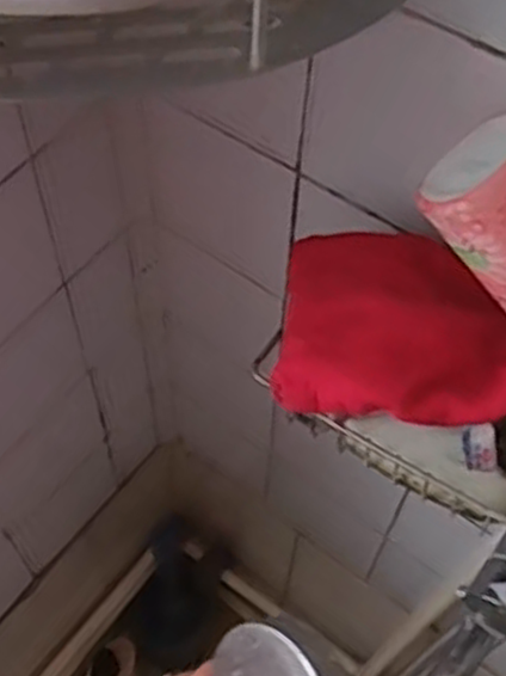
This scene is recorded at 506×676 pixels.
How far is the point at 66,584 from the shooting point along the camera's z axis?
3.832 ft

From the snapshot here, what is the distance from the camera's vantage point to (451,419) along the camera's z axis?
1.480 feet

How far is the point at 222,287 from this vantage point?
965 mm

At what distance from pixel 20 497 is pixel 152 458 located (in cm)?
27.3

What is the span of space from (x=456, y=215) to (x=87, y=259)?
413 millimetres

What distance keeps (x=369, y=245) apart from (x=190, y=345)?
0.52 meters

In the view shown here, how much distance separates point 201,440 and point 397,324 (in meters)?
0.76

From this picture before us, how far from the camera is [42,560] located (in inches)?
41.38

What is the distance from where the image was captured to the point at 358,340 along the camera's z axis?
45.5 centimetres

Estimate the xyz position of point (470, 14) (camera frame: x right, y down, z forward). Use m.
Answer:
(0.102, -0.151, 0.416)

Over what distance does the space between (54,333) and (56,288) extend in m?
0.06

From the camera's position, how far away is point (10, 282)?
657 mm

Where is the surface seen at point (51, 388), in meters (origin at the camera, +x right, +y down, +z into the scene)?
(-0.192, 0.049, 0.813)

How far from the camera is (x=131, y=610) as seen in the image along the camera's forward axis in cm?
132.3

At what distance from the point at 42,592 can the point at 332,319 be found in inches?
31.10

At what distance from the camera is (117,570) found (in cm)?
132.6

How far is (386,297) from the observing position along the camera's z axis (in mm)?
466

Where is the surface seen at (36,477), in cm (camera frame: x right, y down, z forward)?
(-22.8, 14.7, 89.5)
